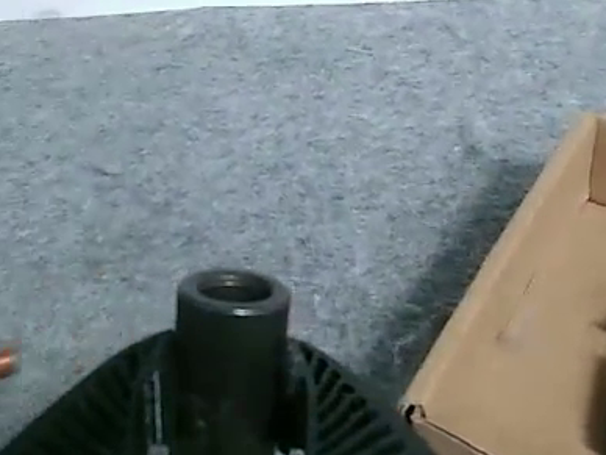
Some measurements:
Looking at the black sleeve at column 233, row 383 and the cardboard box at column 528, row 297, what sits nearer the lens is the black sleeve.
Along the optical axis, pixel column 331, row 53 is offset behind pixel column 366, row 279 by twelve centimetres.
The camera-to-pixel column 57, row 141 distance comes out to thirty-five centimetres.
